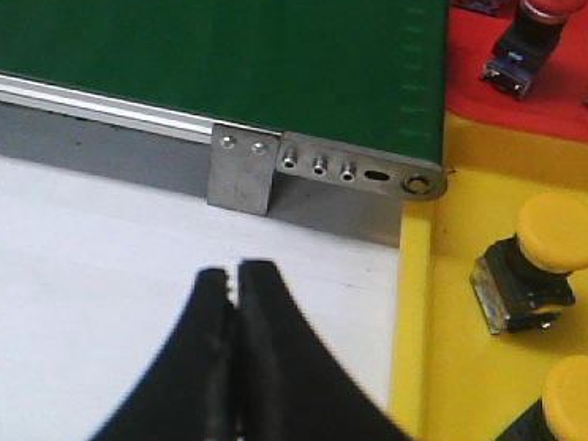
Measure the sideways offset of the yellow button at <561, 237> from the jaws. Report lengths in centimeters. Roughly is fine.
right by 14

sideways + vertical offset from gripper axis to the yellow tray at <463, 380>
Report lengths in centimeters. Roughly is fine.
right by 11, then down by 18

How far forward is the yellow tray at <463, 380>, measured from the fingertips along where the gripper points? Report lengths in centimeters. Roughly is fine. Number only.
20

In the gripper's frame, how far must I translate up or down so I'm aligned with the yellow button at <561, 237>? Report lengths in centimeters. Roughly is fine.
down by 9

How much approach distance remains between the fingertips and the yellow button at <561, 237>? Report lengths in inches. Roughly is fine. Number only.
8

